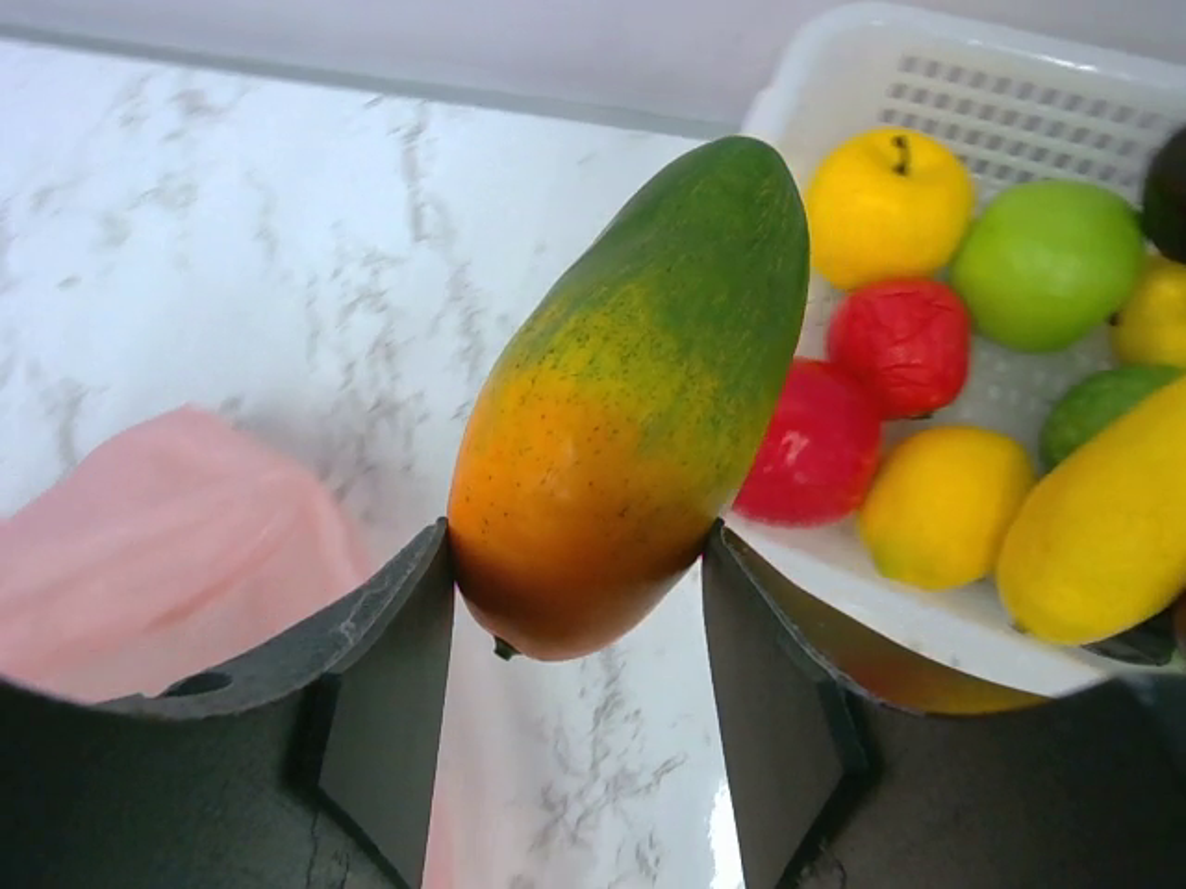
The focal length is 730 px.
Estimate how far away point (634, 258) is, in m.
0.138
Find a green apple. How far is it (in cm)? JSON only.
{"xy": [1051, 258], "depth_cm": 31.2}
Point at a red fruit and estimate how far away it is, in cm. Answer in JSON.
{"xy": [808, 476], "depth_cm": 29.8}
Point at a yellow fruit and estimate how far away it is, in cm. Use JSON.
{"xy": [949, 489], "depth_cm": 29.6}
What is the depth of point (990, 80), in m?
0.324
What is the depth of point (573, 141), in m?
0.449
